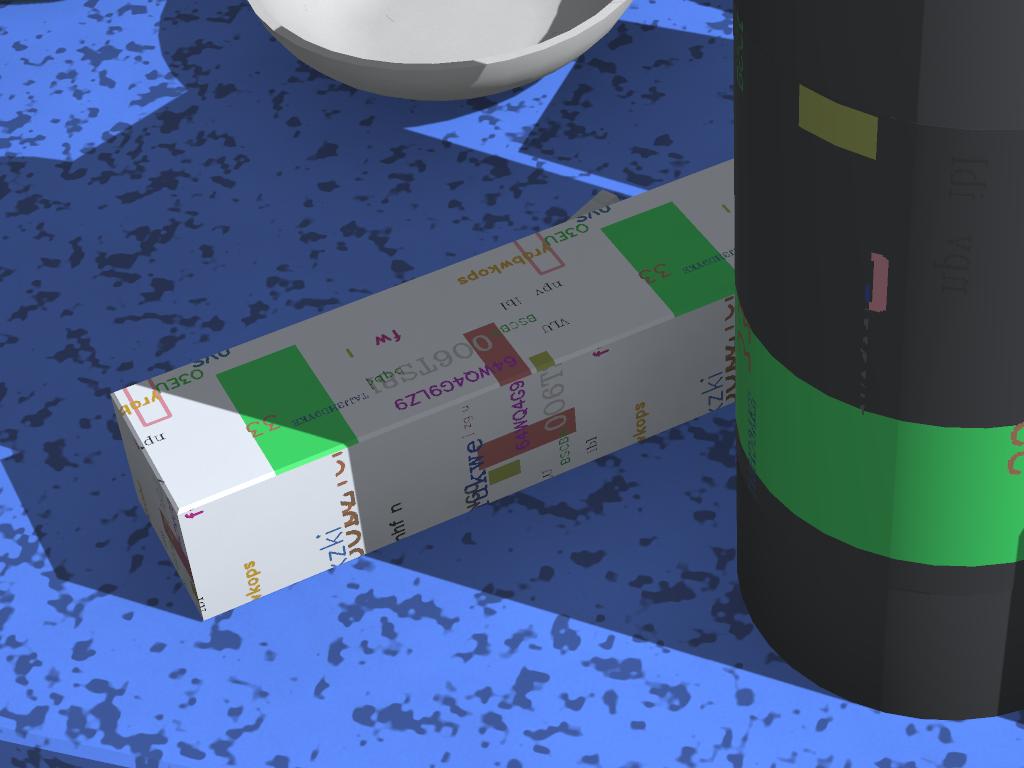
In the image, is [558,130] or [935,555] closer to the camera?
[935,555]

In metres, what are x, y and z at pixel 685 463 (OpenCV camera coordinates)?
(0.041, 0.019, 0.543)

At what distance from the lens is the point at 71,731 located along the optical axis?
0.498 m

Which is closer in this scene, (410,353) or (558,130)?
(410,353)

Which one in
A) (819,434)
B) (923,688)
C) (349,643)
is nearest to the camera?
(819,434)

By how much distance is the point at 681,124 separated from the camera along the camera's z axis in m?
0.639

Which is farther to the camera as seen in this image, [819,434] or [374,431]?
[374,431]

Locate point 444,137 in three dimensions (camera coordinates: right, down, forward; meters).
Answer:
(-0.019, -0.069, 0.643)

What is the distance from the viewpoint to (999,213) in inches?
15.31

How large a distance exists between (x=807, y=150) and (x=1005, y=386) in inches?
2.32

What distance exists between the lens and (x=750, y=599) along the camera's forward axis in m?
0.504

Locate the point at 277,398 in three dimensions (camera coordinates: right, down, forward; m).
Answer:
(-0.053, 0.003, 0.517)

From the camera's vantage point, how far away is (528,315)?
0.531 meters

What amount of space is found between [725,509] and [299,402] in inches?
4.00

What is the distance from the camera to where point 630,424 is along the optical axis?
0.544m

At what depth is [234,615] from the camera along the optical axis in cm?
51.9

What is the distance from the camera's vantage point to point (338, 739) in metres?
0.491

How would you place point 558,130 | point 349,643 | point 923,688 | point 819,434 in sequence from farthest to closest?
point 558,130 → point 349,643 → point 923,688 → point 819,434

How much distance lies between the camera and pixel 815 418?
17.32 inches

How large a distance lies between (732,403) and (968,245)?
0.167 meters

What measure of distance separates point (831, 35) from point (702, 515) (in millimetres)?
176

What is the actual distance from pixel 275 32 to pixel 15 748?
0.225 metres

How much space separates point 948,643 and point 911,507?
40 millimetres
